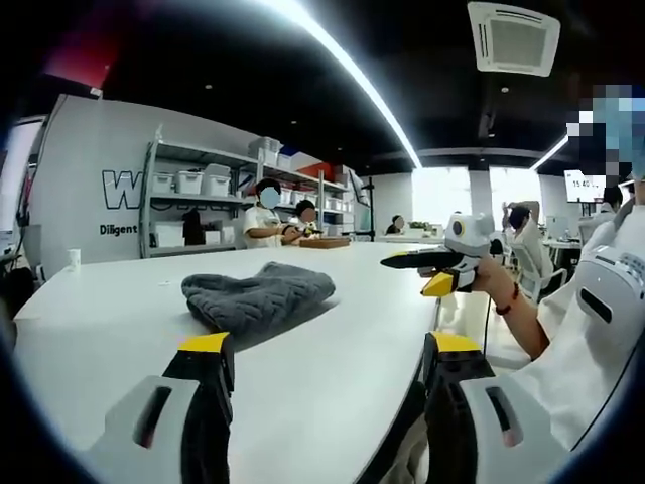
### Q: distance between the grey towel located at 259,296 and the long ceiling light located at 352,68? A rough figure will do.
I get 230 centimetres.

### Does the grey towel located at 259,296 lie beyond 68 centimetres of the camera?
Nope.

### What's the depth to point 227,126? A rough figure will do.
Its depth is about 278 centimetres.

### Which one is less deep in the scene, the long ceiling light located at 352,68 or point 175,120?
The long ceiling light located at 352,68, by the look of it.

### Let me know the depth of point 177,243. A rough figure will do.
Point 177,243 sits about 199 centimetres away.

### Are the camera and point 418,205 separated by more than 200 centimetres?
Yep.

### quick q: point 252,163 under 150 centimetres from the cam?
Nope.

